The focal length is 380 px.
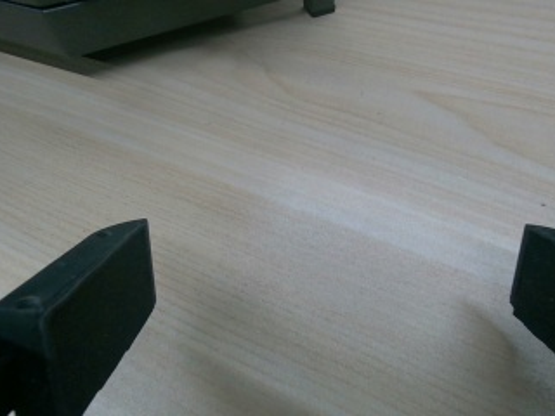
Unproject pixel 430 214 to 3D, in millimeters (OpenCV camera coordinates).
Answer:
(34, 1, 81)

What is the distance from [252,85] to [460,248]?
0.246 feet

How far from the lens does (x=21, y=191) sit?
99 mm

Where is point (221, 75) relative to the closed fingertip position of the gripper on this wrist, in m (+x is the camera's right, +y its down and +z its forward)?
(-0.032, -0.048, 0.008)

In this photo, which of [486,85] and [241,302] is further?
[486,85]

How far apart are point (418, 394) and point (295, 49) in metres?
0.105

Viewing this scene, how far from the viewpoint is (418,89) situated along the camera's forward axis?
0.106 m

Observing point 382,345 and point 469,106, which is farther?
point 469,106

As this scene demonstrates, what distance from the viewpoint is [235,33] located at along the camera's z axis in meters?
0.133

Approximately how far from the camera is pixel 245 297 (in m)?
0.075

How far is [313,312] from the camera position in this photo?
71mm

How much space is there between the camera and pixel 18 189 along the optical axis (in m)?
0.099

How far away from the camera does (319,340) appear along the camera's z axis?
0.224 ft

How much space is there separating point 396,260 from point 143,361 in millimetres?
52

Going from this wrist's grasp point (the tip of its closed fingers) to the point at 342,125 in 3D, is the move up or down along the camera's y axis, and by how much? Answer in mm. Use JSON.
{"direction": "up", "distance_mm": 29}

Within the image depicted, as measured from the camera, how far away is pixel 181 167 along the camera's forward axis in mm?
98

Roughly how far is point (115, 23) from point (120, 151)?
4.3 centimetres

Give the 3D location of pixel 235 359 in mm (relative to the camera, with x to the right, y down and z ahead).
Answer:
(-8, 27, 68)

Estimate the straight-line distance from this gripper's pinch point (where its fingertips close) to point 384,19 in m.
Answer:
0.077

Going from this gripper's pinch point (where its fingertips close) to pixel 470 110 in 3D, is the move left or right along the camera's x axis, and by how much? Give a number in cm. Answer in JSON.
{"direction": "right", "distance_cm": 3.8}

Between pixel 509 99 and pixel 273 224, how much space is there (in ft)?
0.242

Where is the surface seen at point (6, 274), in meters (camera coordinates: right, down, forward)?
(-0.059, 0.015, 0.085)

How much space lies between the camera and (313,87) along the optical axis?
0.365 ft

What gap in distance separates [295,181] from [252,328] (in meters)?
0.037
